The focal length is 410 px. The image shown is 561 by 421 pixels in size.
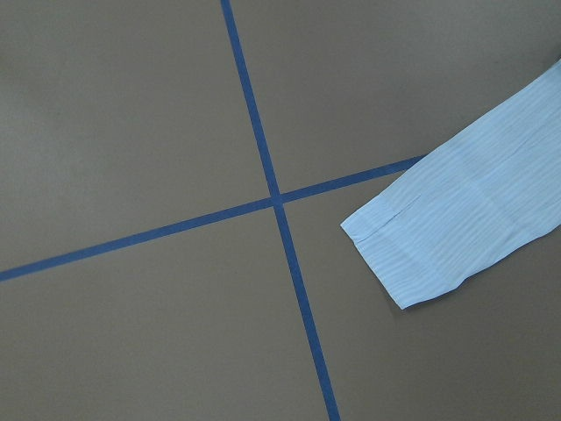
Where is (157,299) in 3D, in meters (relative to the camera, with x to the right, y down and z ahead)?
(-0.123, 0.086, 0.406)

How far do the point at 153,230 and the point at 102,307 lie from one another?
9.2 cm

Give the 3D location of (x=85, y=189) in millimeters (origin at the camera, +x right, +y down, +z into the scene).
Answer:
(-207, -25, 432)

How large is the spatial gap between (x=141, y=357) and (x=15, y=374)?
13.0cm

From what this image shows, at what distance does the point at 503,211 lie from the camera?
1.295 ft

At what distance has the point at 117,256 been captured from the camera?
1.367ft

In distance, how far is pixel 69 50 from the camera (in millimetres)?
461

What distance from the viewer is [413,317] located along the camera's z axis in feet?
1.27

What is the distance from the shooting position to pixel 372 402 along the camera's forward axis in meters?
0.38

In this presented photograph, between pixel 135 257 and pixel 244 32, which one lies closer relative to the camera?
pixel 135 257

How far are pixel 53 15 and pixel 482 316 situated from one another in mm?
564

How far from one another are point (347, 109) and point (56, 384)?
0.40 meters

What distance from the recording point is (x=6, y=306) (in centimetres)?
41.6

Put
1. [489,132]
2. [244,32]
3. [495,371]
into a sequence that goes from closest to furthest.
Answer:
[495,371] < [489,132] < [244,32]

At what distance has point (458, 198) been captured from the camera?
1.315 feet

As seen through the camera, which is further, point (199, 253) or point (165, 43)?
point (165, 43)

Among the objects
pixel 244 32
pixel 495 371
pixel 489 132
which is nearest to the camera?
pixel 495 371

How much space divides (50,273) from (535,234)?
48.2 cm

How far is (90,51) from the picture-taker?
1.506 feet

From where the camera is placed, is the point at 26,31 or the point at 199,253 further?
the point at 26,31

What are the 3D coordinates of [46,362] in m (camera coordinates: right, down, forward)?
(-0.233, 0.149, 0.404)

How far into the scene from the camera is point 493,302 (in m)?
0.38

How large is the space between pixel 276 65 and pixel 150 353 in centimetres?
32.4
